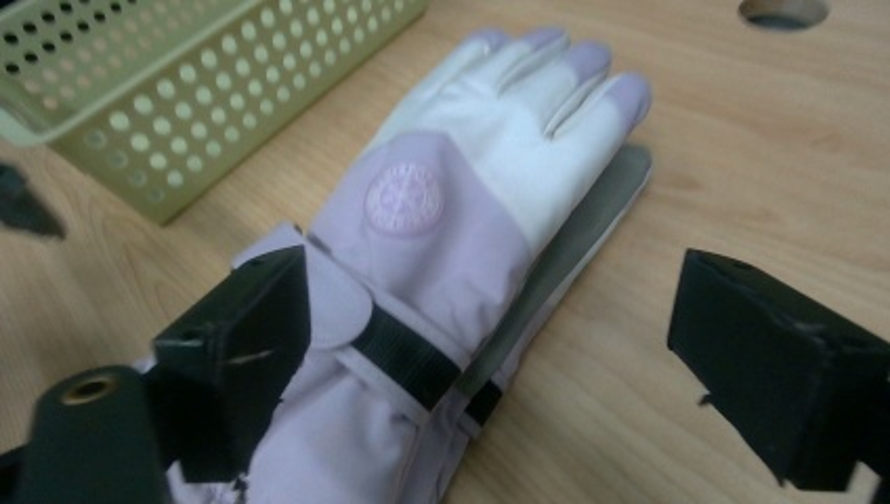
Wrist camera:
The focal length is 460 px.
**Could you tell me whether the round badge would fit into a gap 0.01 meters wide? Answer yes or no.**
no

**Judging by the image, how wide do you think the black strap is?**
That'd be about 0.016 meters.

**Which is the far one, the glove or the black strap?**
The glove is more distant.

**what is distance of the basket to the camera**
Roughly 0.262 meters.

